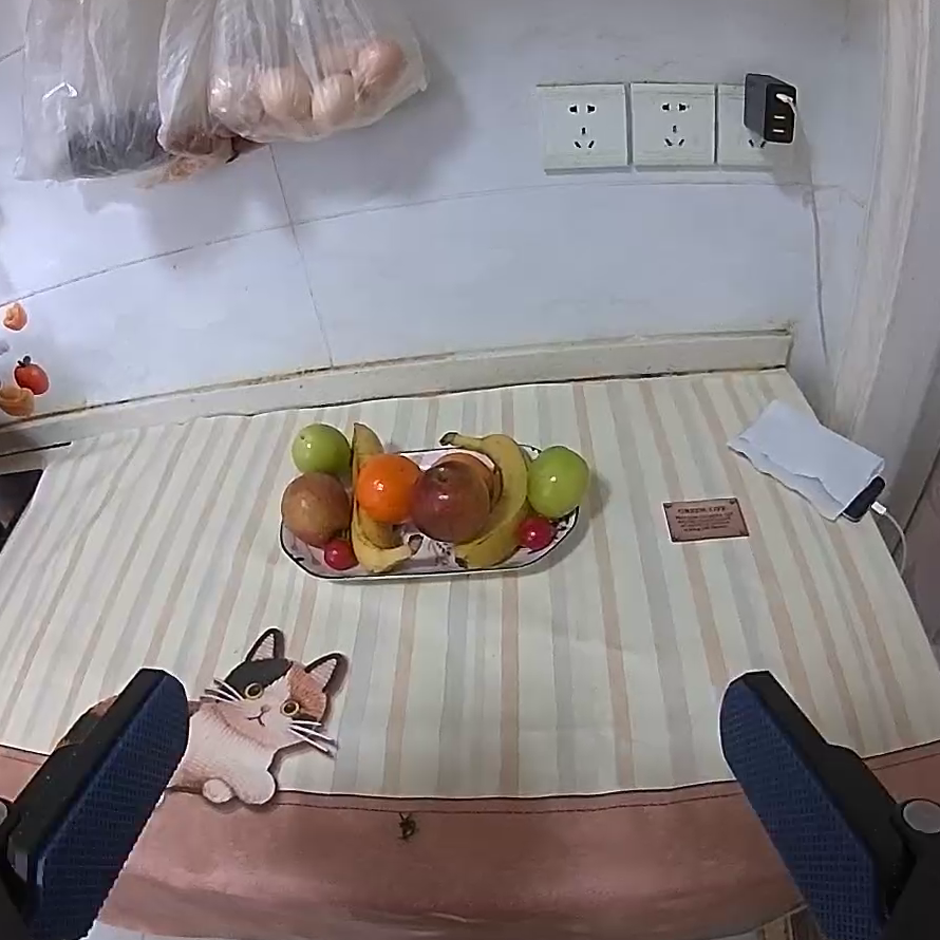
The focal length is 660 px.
- Does the brown fruit located at x=312, y=504 measure less than 8 centimetres in width? (yes/no)
- yes
- For the white cloth located at x=823, y=466 to end up at the brown fruit located at x=312, y=504, does it shift right or left?
- left
- Seen from the wrist camera, is moving the brown fruit located at x=312, y=504 toward the small brown card located at x=711, y=519 a move to the right or to the left?
- right
- Relative to the small brown card located at x=711, y=519, is the oval plate located at x=430, y=562 on the left or the right in the image?
- left
